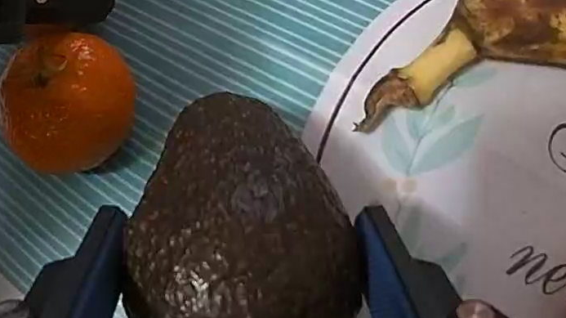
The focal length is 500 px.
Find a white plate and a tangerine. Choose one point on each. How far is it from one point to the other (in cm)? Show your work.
White plate: pixel (532, 170), depth ≈ 13.5 cm
Tangerine: pixel (64, 100), depth ≈ 13.3 cm
Offset across the image ≈ 14.1 cm
Depth offset = 13.5 - 13.3 = 0.2 cm
Total distance = √(offset across the image² + depth offset²) = √(14.1² + 0.2²) = 14.1 cm
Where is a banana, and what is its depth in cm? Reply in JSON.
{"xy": [545, 11], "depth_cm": 12.8}
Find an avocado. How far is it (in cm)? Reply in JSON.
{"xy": [246, 280], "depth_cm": 9.0}
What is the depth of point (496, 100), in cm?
14.6
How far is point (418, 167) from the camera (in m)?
0.14
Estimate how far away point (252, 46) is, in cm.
16.8
